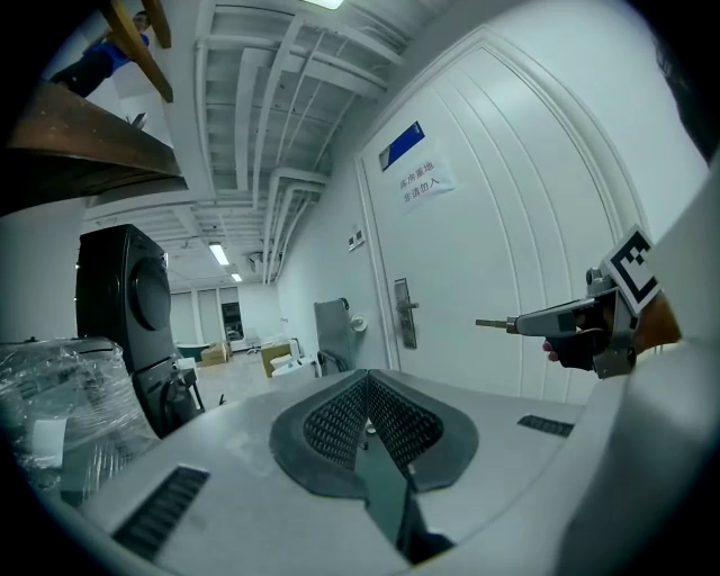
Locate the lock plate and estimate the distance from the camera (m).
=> column 405, row 314, 0.77 m
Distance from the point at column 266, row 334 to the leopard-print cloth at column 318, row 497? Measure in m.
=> I can't tell, because I don't see any leopard-print cloth.
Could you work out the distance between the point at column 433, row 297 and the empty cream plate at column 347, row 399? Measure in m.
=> There isn't an empty cream plate in this view.
